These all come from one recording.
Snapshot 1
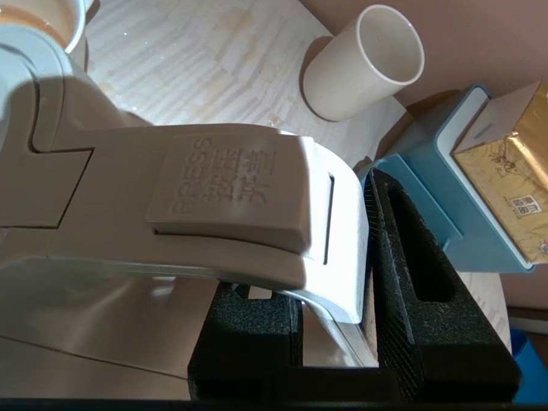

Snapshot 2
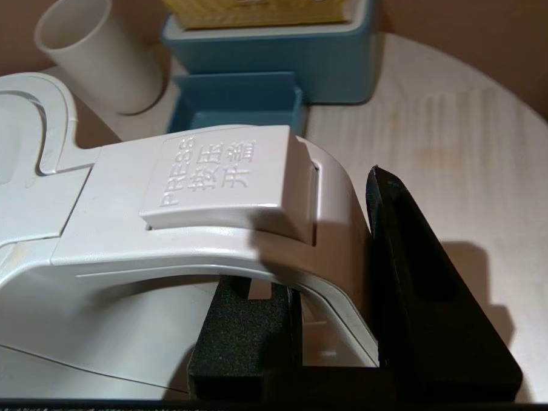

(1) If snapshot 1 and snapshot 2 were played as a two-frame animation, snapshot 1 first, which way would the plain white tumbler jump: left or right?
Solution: left
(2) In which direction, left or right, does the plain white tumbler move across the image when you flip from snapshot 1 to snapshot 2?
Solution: left
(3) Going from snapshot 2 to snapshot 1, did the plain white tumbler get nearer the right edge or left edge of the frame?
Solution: right edge
